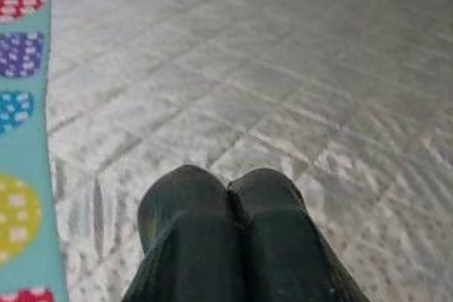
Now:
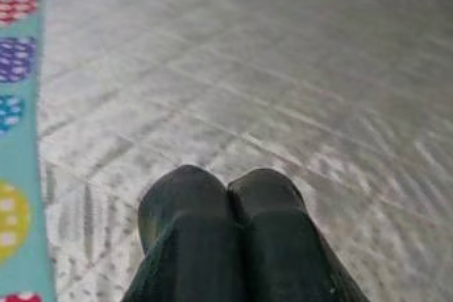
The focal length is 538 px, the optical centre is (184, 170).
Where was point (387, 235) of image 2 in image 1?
[395, 232]
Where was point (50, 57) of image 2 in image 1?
[58, 52]
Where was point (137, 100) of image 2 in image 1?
[146, 96]
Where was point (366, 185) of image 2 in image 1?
[374, 182]
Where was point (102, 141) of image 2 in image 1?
[110, 137]
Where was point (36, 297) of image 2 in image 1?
[47, 292]
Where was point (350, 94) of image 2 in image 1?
[358, 90]
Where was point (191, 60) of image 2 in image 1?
[199, 55]
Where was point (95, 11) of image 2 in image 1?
[103, 6]
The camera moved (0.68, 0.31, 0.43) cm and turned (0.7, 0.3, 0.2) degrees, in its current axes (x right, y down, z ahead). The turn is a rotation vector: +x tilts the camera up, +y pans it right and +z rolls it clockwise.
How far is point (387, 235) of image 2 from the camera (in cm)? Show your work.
In image 1: (395, 232)
Lens distortion: small
Without the rotation = (395, 232) rotated by (-0.7, -0.3, -0.2) degrees = (392, 238)
Shift in x = 392 - 387 = 5 px, too small to triangulate
Depth ≈ 60.4 cm
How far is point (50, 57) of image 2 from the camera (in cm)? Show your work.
In image 1: (58, 52)
Lens distortion: small
Without the rotation = (58, 52) rotated by (-0.7, -0.3, -0.2) degrees = (55, 59)
Shift in x = 55 - 50 = 5 px, too small to triangulate
Depth ≈ 82.2 cm
